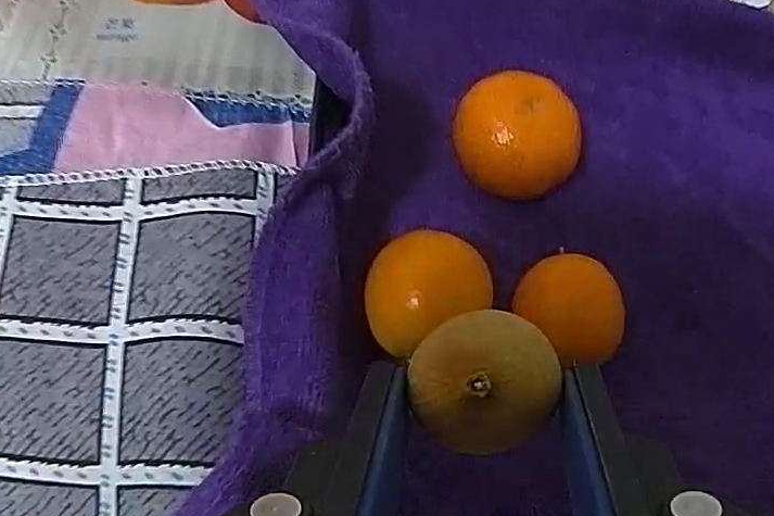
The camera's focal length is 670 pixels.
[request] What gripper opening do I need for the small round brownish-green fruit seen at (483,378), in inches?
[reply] 1.1
